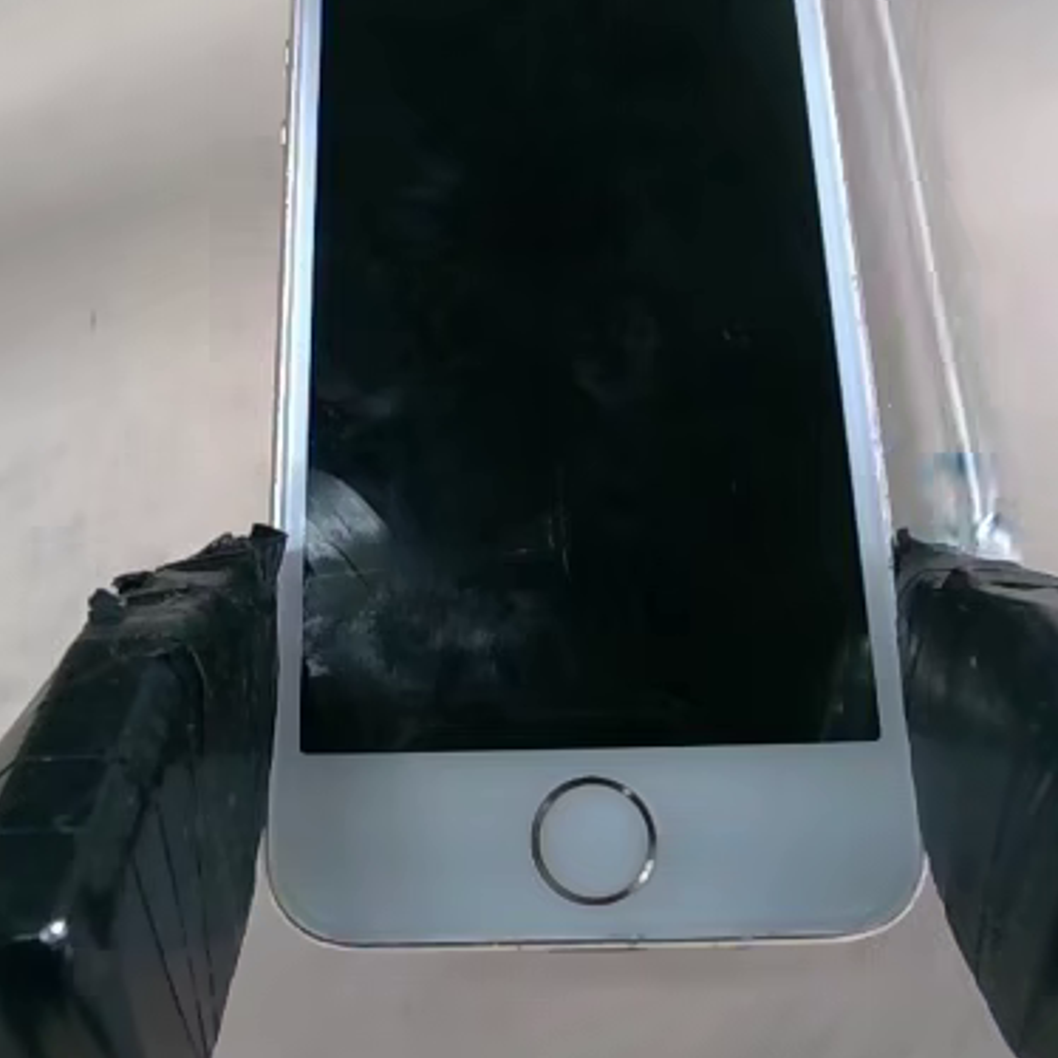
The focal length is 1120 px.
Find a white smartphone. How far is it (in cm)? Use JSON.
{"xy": [570, 397], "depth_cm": 10.8}
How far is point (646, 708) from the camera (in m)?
0.10
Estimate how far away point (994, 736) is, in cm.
7.7
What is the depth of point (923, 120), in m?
0.14
